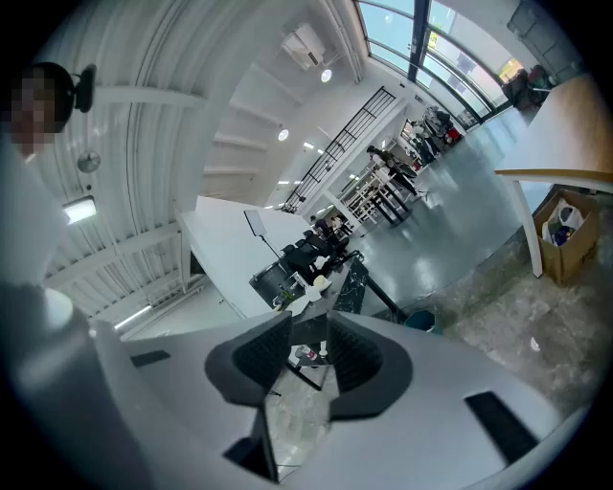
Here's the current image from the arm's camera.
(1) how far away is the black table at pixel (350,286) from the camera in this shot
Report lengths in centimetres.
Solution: About 70.0 centimetres.
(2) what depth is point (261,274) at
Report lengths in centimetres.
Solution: About 209.7 centimetres.
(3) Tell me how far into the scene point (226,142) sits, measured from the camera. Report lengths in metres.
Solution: About 4.490 metres.
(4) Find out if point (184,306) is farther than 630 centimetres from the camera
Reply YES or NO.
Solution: NO.
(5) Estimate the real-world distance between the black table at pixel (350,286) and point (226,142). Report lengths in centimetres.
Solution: About 649.8 centimetres.
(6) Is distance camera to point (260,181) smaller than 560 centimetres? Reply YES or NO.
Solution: NO.
